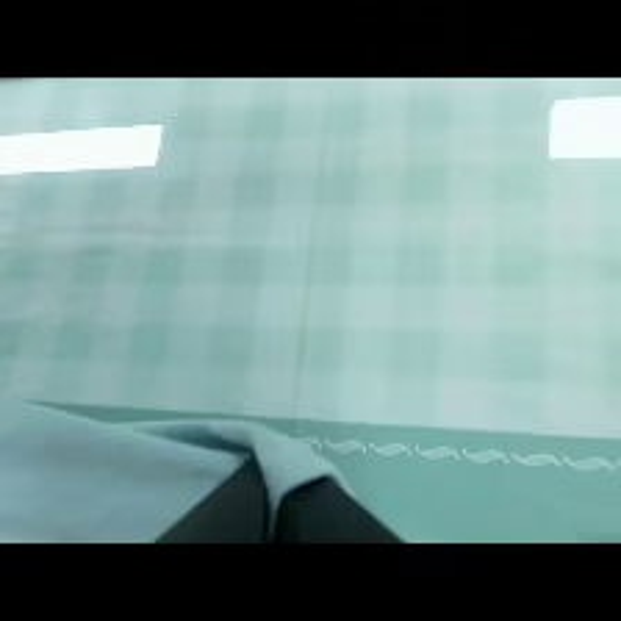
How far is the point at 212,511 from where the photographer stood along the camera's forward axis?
14.5 cm
